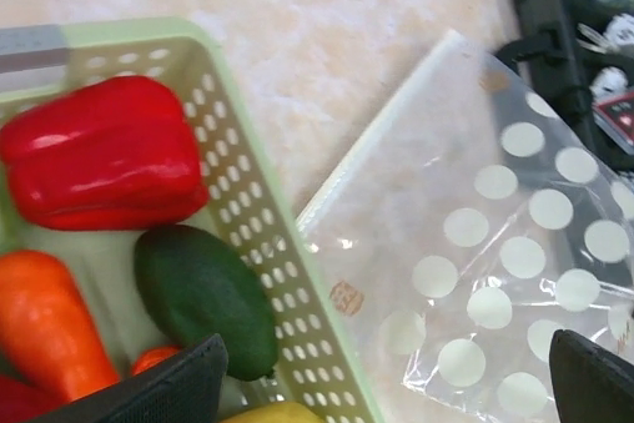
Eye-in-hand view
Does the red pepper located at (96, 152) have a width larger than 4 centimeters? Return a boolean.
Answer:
true
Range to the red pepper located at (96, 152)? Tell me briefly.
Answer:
Looks like 24.3 centimeters.
